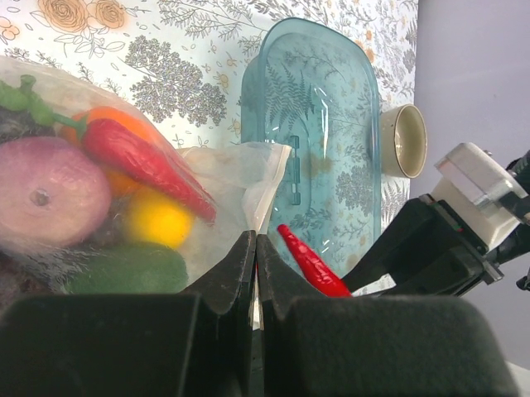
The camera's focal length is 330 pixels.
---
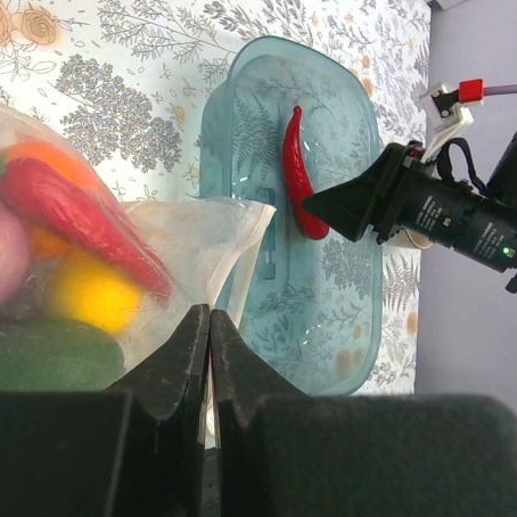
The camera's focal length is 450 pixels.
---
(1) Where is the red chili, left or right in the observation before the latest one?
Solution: Left
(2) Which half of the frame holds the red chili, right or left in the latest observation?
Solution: Left
